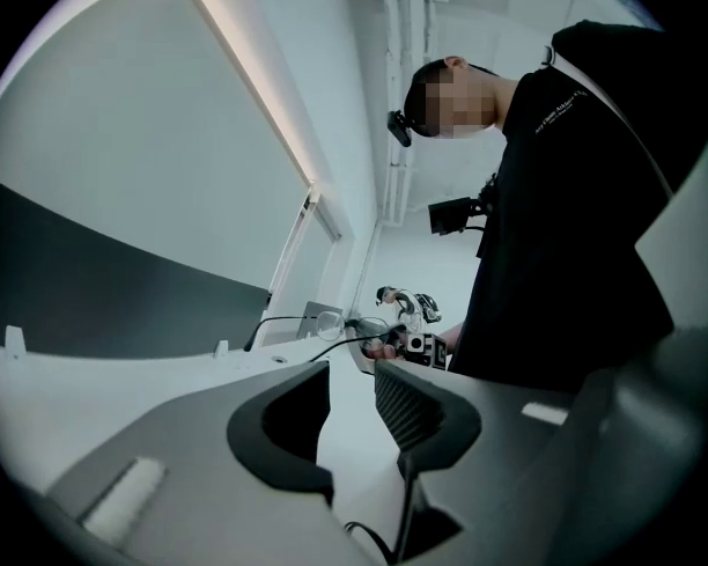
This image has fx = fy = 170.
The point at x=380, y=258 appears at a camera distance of 269.0 cm.
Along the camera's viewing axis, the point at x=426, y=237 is 259.2 cm out.
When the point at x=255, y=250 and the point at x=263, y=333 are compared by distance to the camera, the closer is the point at x=255, y=250.
